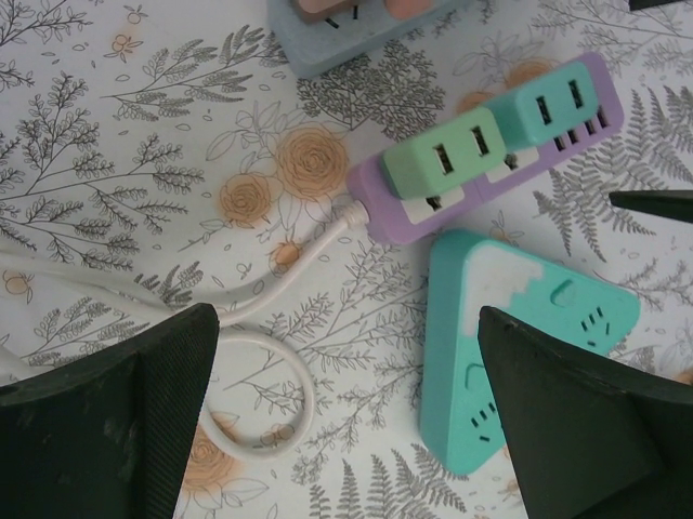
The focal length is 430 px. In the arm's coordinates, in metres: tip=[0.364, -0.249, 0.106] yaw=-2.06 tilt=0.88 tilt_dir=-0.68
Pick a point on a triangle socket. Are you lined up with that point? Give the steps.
Triangle socket: pixel (456, 357)
Where the gripper would land if it went straight down: (310, 291)
Gap right in the picture ~ 0.069 m
Gap up in the picture ~ -0.032 m
Picture right, in the arm's axes = (cos(yaw), sin(yaw)) = (cos(-2.06), sin(-2.06)) = (-0.470, -0.883)
Picture up, in the arm's axes = (-sin(yaw), cos(yaw)) = (0.883, -0.470)
Move = gap right * picture right + gap up * picture up = 0.069 * (-0.470, -0.883) + (-0.032) * (0.883, -0.470) = (-0.061, -0.046) m
Target = tip + move = (0.364, -0.249) + (-0.061, -0.046) = (0.303, -0.295) m
Length of the move = sqrt((-0.061)**2 + (-0.046)**2) = 0.076 m
Lined up (within 0.02 m)? 0.076 >= 0.02, so no
